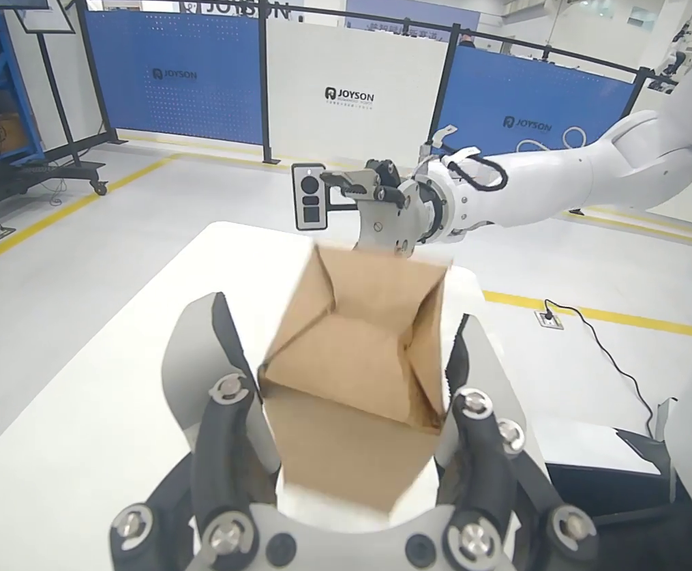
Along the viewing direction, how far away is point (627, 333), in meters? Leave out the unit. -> 1.60
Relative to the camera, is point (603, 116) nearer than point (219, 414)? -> no
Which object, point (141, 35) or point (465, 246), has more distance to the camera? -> point (141, 35)
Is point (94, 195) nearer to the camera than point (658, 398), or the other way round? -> point (658, 398)
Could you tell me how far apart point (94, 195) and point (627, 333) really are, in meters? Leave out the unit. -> 3.34
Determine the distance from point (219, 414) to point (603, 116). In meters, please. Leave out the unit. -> 3.59
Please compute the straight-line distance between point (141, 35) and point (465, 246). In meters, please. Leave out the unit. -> 3.08
